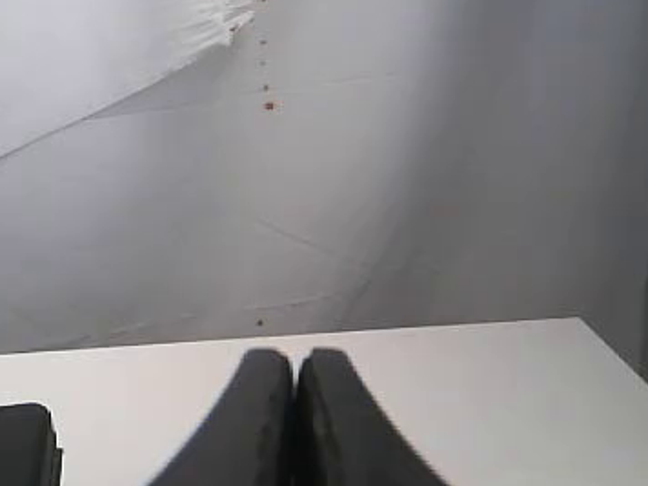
Estimate depth: point (x=483, y=35). Give it in mm.
Roughly 1017 mm
What distance is point (x=82, y=128) from the camera at? Give it in mm.
Roughly 970 mm
does the camera sit more than 2000 mm from point (x=399, y=33)
True or false?
False
distance camera point (x=208, y=168)
Give it in mm.
Roughly 1013 mm
